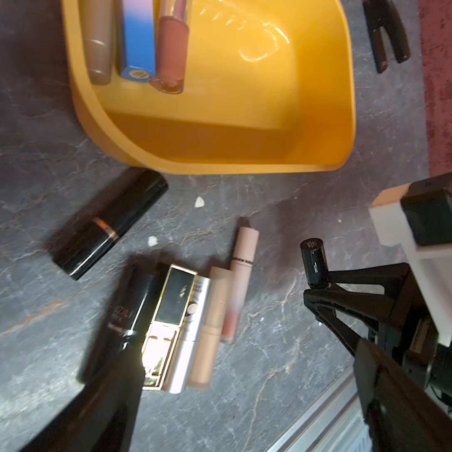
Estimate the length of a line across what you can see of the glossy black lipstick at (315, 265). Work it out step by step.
Actual span ≈ 4.3 cm
Opposite edges: (310, 238), (320, 288)
Span in pixels = √((320 − 310)² + (288 − 238)²) = 51 px
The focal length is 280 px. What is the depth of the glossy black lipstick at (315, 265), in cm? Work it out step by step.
Distance from the camera = focal length × actual span ÷ span in pixels = 280 × 4.3 ÷ 51 = 23.6 cm
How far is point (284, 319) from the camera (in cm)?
30.2
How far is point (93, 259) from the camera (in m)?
0.167
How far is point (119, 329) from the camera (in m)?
0.174
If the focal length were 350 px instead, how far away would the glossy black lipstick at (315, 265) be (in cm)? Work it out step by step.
Distance from the camera = focal length × actual span ÷ span in pixels = 350 × 4.3 ÷ 51 = 29.5 cm
